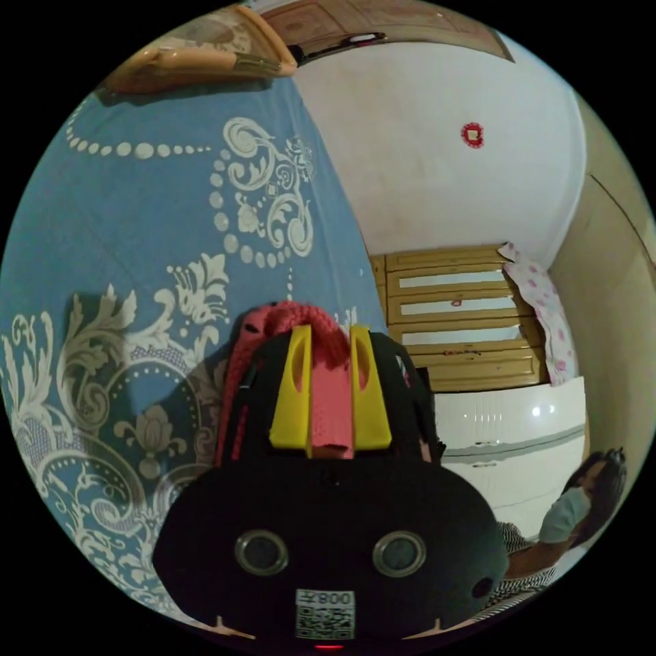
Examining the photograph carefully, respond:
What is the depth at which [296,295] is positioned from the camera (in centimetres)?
40.3

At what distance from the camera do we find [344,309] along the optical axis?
2.153 ft

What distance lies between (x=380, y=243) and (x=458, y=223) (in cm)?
146.1

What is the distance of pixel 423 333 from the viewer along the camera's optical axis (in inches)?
104.71

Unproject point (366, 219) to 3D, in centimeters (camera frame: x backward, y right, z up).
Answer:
(-284.8, 59.8, 192.7)

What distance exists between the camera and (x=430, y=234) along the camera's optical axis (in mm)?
2808

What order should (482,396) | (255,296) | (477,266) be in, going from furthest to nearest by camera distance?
1. (477,266)
2. (482,396)
3. (255,296)

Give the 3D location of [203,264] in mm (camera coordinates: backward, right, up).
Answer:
(-206, -164, 90)

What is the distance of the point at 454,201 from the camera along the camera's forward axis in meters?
2.104

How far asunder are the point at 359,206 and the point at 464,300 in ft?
7.340

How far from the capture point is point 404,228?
284.5 centimetres

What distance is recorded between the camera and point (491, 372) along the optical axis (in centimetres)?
201.0

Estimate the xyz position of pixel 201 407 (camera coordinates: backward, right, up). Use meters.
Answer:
(-0.197, -0.163, -0.091)

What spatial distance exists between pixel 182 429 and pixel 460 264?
150.32 inches

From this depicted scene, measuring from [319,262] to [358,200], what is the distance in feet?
9.264

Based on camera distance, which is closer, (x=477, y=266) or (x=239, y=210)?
(x=239, y=210)

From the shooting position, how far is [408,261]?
10.506 feet

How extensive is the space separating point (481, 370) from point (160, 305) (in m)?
2.987

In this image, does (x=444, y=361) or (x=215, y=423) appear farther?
(x=444, y=361)

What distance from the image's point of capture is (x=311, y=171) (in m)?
0.439

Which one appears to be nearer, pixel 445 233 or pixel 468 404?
pixel 468 404

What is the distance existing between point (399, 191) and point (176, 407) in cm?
323.5

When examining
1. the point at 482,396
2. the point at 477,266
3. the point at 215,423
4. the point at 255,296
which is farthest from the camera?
the point at 477,266
